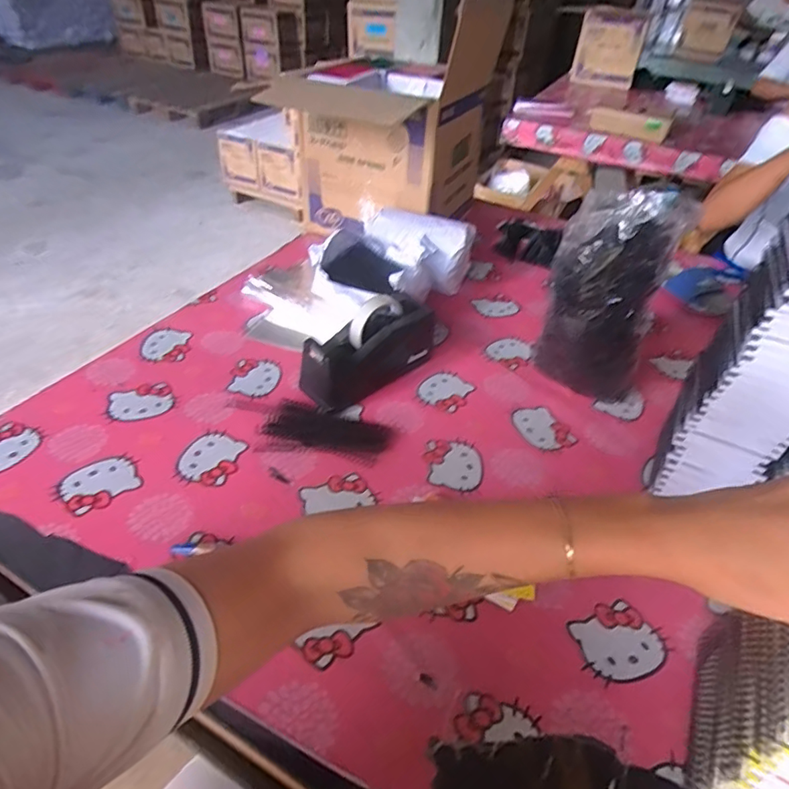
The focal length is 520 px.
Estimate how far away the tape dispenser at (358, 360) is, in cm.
73.5
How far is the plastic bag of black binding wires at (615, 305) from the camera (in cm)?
69.8
